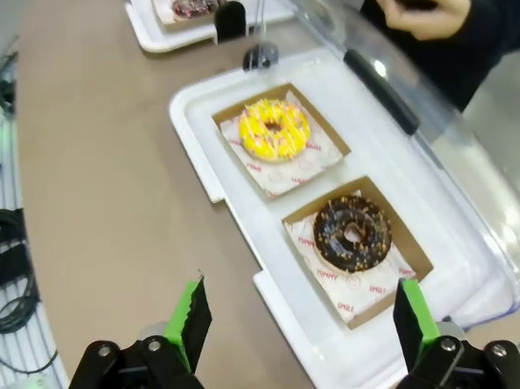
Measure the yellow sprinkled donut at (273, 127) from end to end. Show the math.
Actual size: about 9.0 cm
Opposite edges: (240, 130), (309, 130)
Apparent size = 309 - 240 = 69 px
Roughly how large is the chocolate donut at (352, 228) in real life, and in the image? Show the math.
Actual size: about 8.8 cm
Opposite edges: (315, 239), (390, 228)
Apparent size = sqrt((390 - 315)^2 + (239 - 228)^2) = 76 px
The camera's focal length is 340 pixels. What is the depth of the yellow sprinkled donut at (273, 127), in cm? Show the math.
Distance from the camera = focal length * actual size / apparent size = 340 * 9.0 / 69 = 44.3 cm
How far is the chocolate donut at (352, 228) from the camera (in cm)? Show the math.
Distance from the camera = focal length * actual size / apparent size = 340 * 8.8 / 76 = 39.4 cm
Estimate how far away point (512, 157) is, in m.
1.76
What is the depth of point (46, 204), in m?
0.38
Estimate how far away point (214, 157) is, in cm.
43.4
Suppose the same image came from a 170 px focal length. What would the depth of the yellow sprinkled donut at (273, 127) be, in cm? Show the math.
Distance from the camera = focal length * actual size / apparent size = 170 * 9.0 / 69 = 22.2 cm
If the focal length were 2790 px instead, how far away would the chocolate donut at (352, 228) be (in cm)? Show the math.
Distance from the camera = focal length * actual size / apparent size = 2790 * 8.8 / 76 = 323.1 cm
